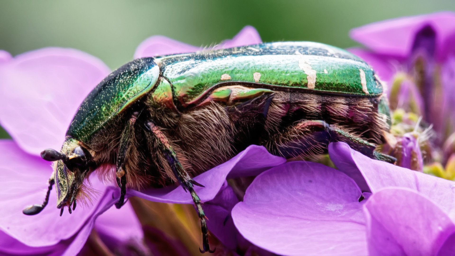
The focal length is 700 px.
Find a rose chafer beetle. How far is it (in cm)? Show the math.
Pixel: (217, 116)
Edges: (43, 151), (381, 85)
Apparent size = √((381 - 43)² + (151 - 85)²) = 344 px
Real size ≈ 1.8 cm
Depth = focal length · real size / apparent size = 700 · 1.8 / 344 = 3.7 cm
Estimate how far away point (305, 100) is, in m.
0.04
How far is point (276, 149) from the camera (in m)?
0.04
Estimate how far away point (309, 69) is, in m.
0.04
